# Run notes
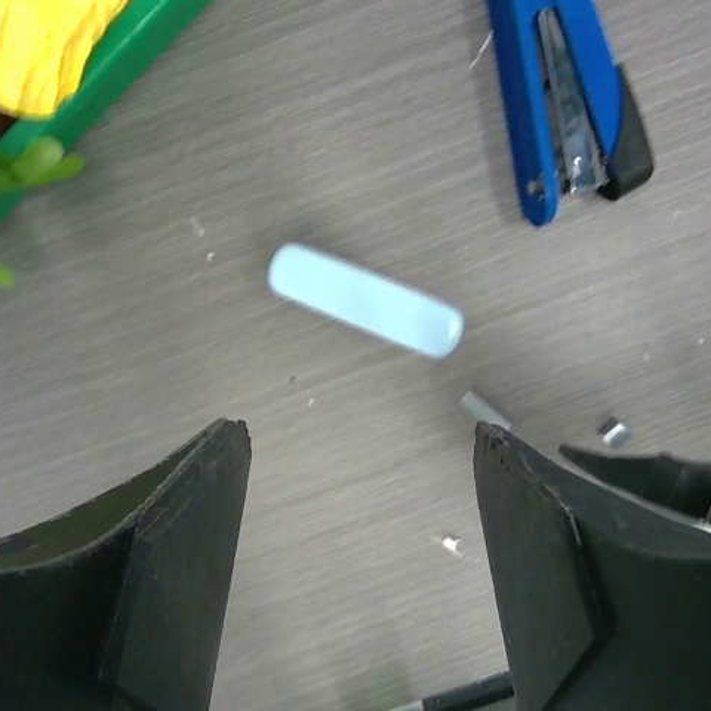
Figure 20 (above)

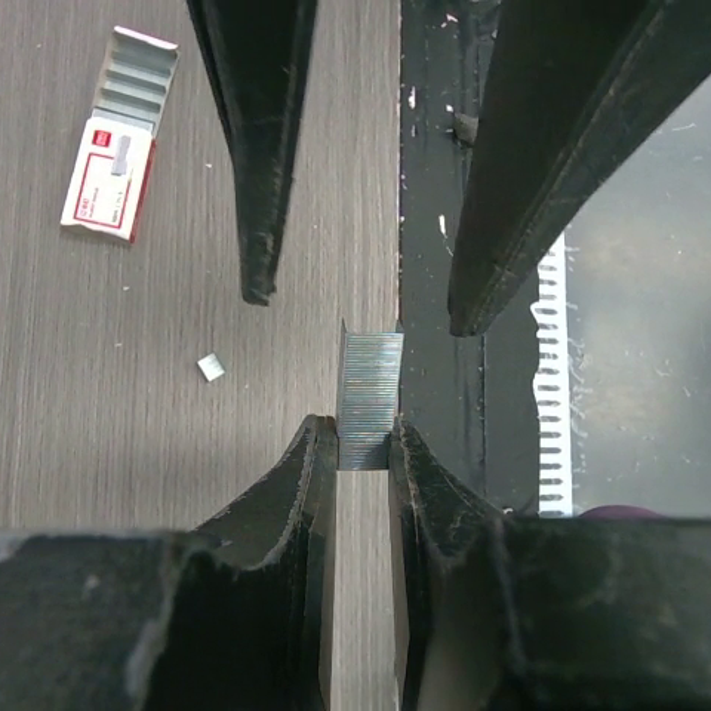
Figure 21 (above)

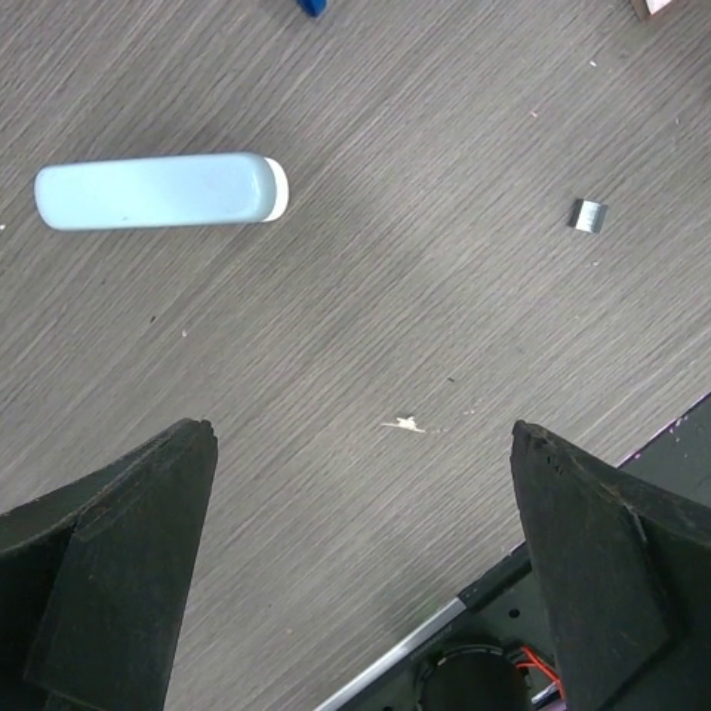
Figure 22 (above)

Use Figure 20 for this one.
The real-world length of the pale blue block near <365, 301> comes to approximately 10 cm.
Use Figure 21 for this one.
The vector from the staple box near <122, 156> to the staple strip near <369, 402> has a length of 30 cm.
